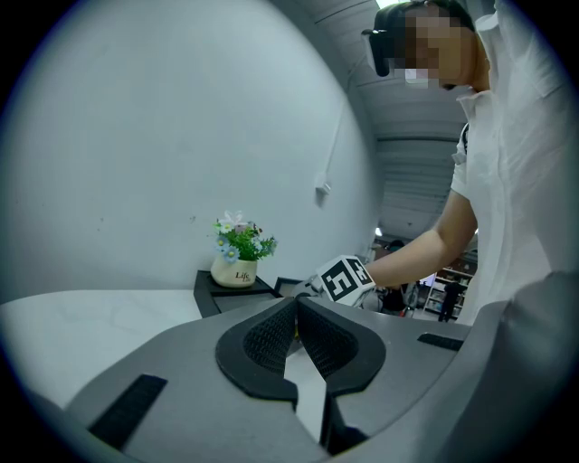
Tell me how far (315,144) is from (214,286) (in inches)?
29.08

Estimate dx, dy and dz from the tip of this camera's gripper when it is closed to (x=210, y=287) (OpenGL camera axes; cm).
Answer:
(-20.3, -8.2, -17.7)

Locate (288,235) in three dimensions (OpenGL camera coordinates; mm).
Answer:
(-15, -21, -626)

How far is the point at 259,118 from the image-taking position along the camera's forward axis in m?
0.397

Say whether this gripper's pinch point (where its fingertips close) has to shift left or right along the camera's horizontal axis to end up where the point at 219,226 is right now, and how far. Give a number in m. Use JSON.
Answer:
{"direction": "left", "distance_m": 0.180}

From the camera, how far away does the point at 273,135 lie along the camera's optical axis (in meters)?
0.457

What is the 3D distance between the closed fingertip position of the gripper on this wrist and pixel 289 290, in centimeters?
38.3

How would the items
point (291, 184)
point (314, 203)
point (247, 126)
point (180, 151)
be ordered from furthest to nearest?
point (314, 203)
point (291, 184)
point (247, 126)
point (180, 151)

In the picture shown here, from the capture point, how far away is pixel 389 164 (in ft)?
5.876

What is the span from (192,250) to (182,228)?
73 mm

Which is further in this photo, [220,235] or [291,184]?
[291,184]

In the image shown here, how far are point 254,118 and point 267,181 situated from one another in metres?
0.230

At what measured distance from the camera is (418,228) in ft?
10.867

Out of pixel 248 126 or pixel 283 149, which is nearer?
pixel 248 126

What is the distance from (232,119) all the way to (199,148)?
14.4cm

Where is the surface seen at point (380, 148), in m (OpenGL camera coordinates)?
(1.160, 1.077, -1.441)

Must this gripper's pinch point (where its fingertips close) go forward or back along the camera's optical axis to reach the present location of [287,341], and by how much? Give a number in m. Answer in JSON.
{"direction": "back", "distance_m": 0.024}

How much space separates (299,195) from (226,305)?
522 millimetres

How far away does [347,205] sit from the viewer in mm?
1049

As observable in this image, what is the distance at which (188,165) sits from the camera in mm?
296

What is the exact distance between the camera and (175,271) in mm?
316

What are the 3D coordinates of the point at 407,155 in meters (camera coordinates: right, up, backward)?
(1.436, 0.932, -1.262)

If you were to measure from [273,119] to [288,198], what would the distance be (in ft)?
1.064

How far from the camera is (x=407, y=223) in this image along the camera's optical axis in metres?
3.382

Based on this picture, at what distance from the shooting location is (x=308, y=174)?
0.635 meters

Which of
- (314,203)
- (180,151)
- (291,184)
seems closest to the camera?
(180,151)

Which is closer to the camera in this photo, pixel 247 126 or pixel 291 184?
pixel 247 126
